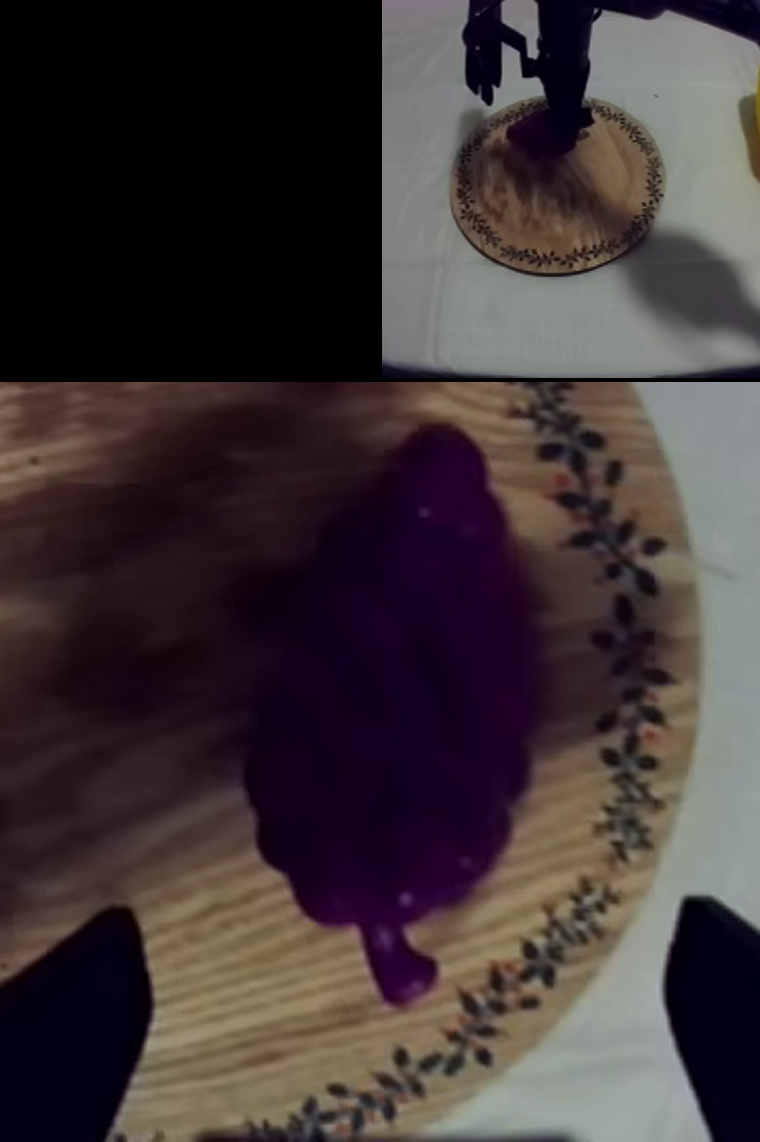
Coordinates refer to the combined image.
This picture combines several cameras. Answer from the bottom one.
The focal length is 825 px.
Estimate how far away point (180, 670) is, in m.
0.19
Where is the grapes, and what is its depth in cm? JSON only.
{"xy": [396, 729], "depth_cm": 16.5}
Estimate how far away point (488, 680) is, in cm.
17.1
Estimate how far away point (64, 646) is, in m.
0.18
